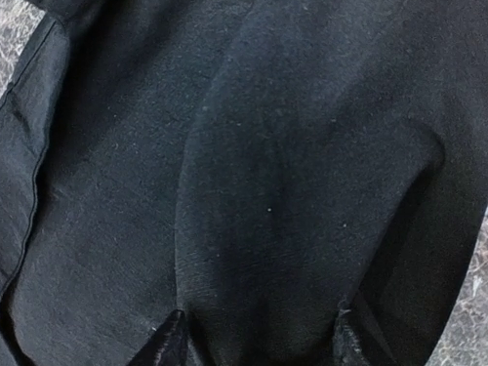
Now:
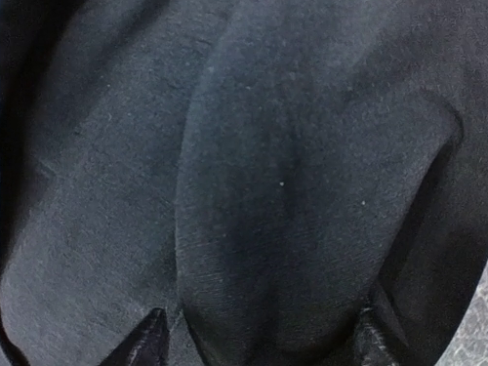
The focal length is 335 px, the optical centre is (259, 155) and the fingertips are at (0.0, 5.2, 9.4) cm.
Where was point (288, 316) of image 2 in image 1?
[276, 329]
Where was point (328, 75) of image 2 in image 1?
[313, 109]
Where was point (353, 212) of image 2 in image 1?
[336, 234]
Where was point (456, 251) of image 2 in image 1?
[437, 268]
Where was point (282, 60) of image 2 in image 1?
[269, 97]
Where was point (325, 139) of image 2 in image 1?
[310, 168]
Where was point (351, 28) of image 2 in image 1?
[335, 64]
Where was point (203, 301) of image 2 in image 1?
[200, 314]
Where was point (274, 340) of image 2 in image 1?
[265, 350]
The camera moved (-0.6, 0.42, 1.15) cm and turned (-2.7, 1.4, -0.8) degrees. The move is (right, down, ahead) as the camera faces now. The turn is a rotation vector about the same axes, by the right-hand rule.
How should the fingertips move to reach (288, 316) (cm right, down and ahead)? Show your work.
In image 1: (276, 329)
Lens distortion: large, but it mostly cancels out here
With the camera's turn undone = (276, 329) rotated by (2.7, -1.4, 0.8) degrees = (265, 309)
Parallax in x = 265 - 288 = -23 px
Pixels from centre = 265 - 259 = 6 px
Depth = (focal length * move right - pixels from centre * move ahead) / parallax = (335 * (-0.6) - 6 * 1.15) / (-23) = (-201 - 6.9) / (-23) = -207.9 / (-23) = 9.0 cm
Right of the camera ~ 0.8 cm
Down from the camera ~ 4.7 cm
Offset = (right, down, depth) - fingertips = (0.8, 4.7, 9.0) - (0.0, 5.2, 9.4) = (0.8, -0.5, -0.4) cm
Between the fingers? yes
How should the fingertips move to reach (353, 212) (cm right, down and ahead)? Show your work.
In image 1: (336, 234)
Lens distortion: small
With the camera's turn undone = (336, 234) rotated by (2.7, -1.4, 0.8) degrees = (326, 218)
Parallax in x = 326 - 353 = -27 px
Pixels from centre = 326 - 259 = 67 px
Depth = (focal length * move right - pixels from centre * move ahead) / parallax = (335 * (-0.6) - 67 * 1.15) / (-27) = (-201 - 77.05) / (-27) = -278.05 / (-27) = 10.3 cm
Right of the camera = (x - centre x) * depth / focal length = (353 - 259) * 10.3 / 335 = 2.9 cm
Down from the camera = (y - centre y) * depth / focal length = (212 - 155) * 10.3 / 335 = 1.8 cm
Offset = (right, down, depth) - fingertips = (2.9, 1.8, 10.3) - (0.0, 5.2, 9.4) = (2.9, -3.4, 0.9) cm
Between the fingers? no
